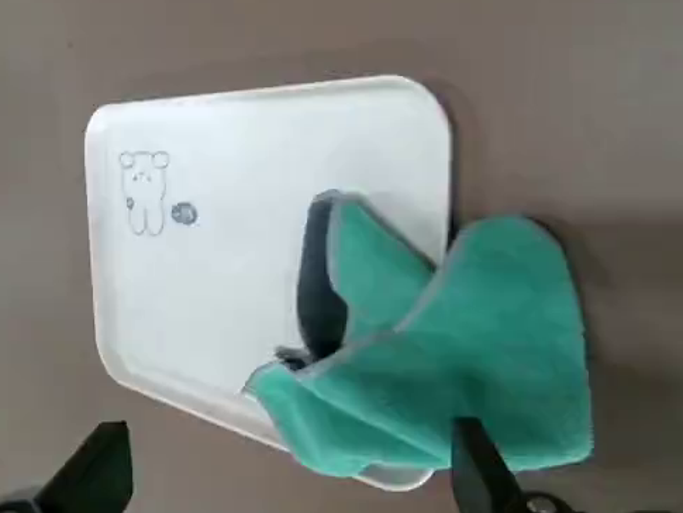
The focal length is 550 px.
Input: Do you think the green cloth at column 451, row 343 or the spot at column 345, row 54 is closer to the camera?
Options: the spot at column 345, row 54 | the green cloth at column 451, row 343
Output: the green cloth at column 451, row 343
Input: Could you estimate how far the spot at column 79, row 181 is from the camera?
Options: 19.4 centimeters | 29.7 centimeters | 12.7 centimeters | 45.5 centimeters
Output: 45.5 centimeters
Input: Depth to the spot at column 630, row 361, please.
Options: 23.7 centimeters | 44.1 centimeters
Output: 23.7 centimeters
